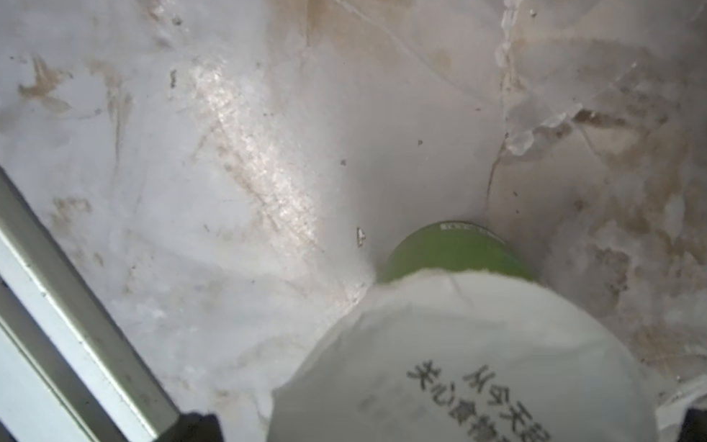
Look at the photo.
the point at (457, 104) depth from viewpoint (centimetres): 14
the point at (100, 189) depth from viewpoint (centimetres): 16
the point at (654, 128) depth from viewpoint (centimetres): 13
the point at (106, 20) depth from viewpoint (centimetres): 15
the point at (664, 75) depth from viewpoint (centimetres): 13
the point at (592, 335) depth from viewpoint (centimetres): 8
